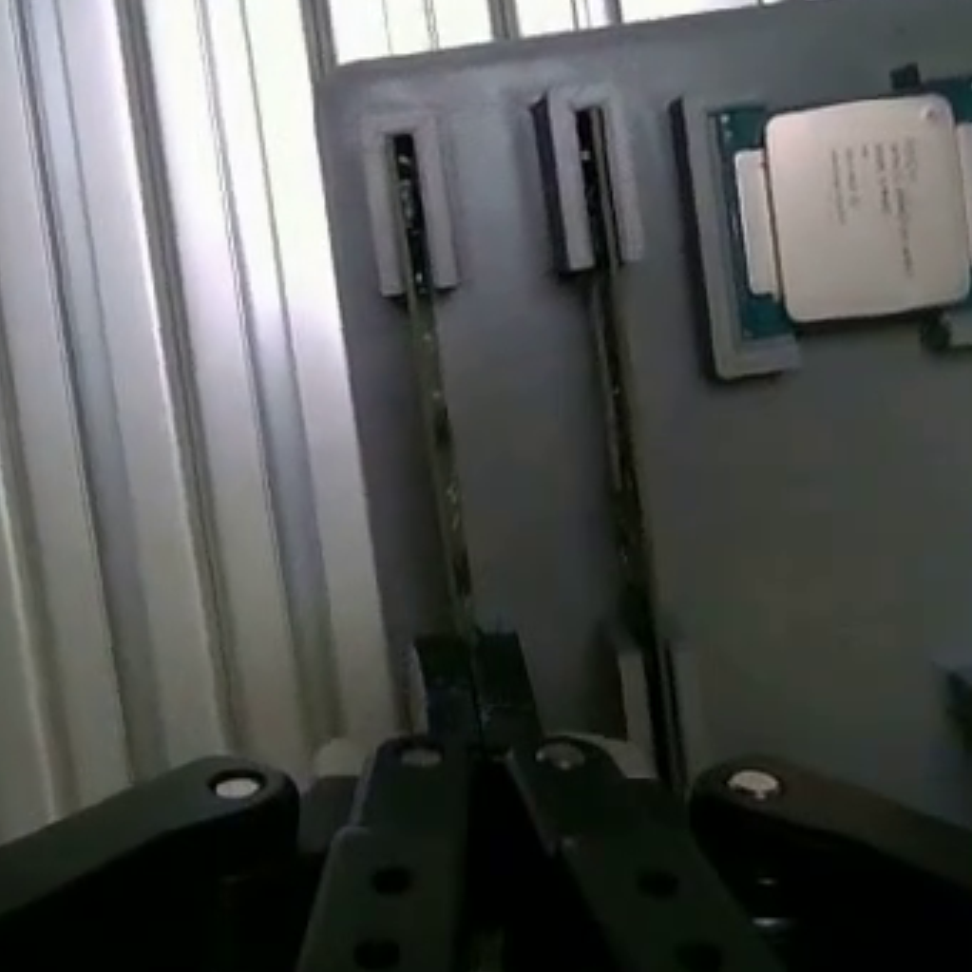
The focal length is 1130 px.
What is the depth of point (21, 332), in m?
0.250
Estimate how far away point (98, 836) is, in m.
0.092
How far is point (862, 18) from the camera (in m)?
0.234
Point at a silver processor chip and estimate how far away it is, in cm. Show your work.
Location: (867, 183)
Edges: (853, 101), (883, 315)
Size in the image = sqrt((883 - 853)^2 + (315 - 101)^2) = 216 px
Real size ≈ 4.3 cm
Distance = focal length * real size / size in the image = 1130 * 4.3 / 216 = 22.5 cm
